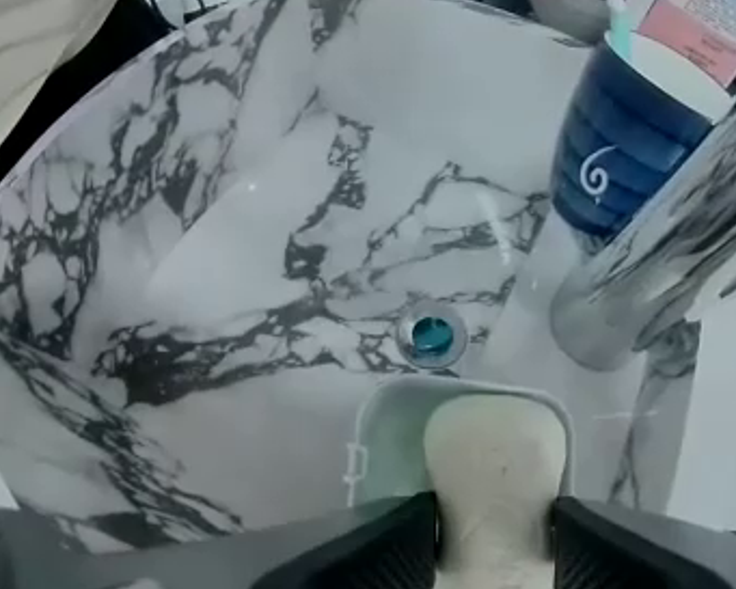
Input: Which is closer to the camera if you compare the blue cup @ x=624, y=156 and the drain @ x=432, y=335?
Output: The blue cup is in front.
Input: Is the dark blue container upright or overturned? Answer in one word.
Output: Upright
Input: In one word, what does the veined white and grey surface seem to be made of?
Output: Marble
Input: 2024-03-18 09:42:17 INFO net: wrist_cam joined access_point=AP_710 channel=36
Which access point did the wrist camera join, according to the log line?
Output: It joined AP_710.
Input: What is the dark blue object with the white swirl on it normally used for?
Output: It is a cup, normally used for holding drinks or small items.
